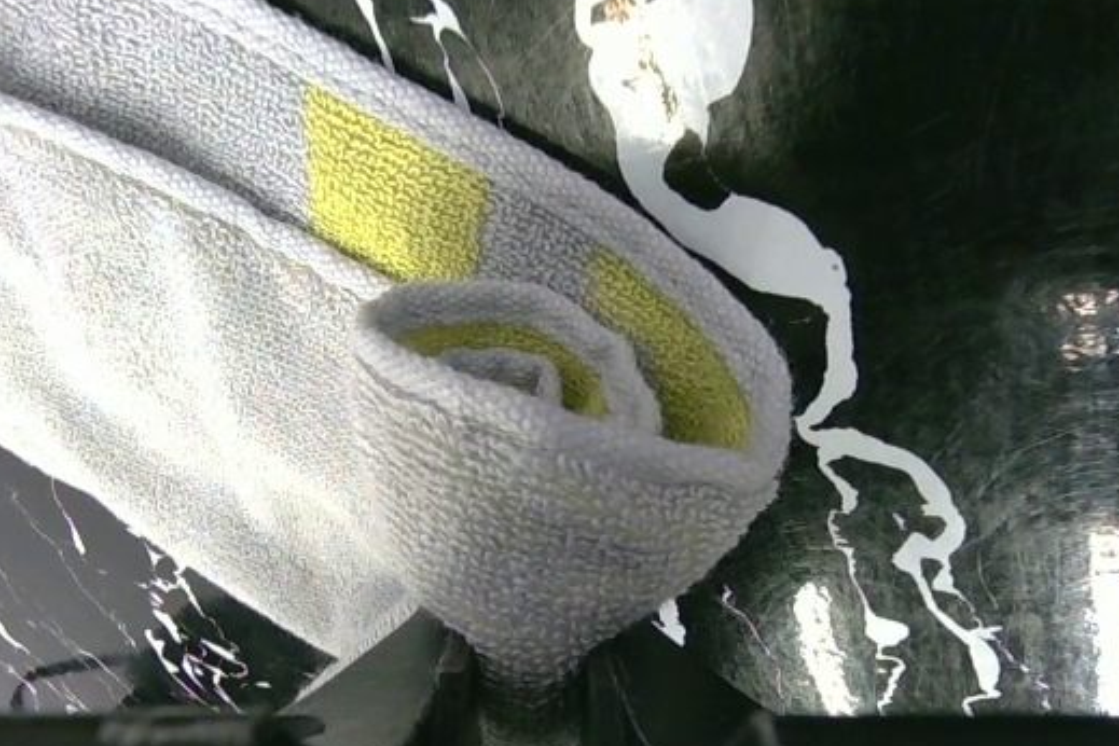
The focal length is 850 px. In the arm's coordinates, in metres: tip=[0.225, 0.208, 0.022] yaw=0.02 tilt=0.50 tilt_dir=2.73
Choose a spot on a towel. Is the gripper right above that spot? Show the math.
Towel: pixel (365, 356)
Where the gripper would land: (552, 533)
Error right in the picture ≈ -0.011 m
Error up in the picture ≈ 0.052 m
Picture right, in the arm's axes = (cos(yaw), sin(yaw)) = (cos(0.02), sin(0.02)) = (1.000, 0.020)
Picture up, in the arm's axes = (-sin(yaw), cos(yaw)) = (-0.020, 1.000)
Move = error right · picture right + error up · picture up = -0.011 · (1.000, 0.020) + 0.052 · (-0.020, 1.000) = (-0.012, 0.052) m
New position = tip + move = (0.225, 0.208) + (-0.012, 0.052) = (0.213, 0.260) m
Length of the move = √((-0.012)² + 0.052²) = 0.053 m
Lined up (within 0.02 m)? 0.053 ≥ 0.02, so no
